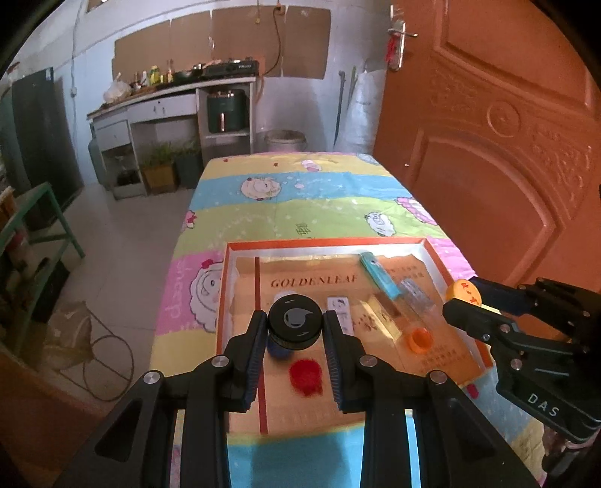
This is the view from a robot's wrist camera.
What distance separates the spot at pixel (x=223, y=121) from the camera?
around 125.2 centimeters
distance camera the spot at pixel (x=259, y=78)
around 131.8 centimeters
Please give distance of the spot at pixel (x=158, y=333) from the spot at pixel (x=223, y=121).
around 143.8 centimeters
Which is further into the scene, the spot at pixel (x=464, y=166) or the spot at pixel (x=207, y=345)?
the spot at pixel (x=464, y=166)
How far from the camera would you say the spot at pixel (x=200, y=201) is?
around 43.9 centimeters
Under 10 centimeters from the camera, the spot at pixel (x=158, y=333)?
no
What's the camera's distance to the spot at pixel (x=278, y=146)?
around 139.6 centimeters
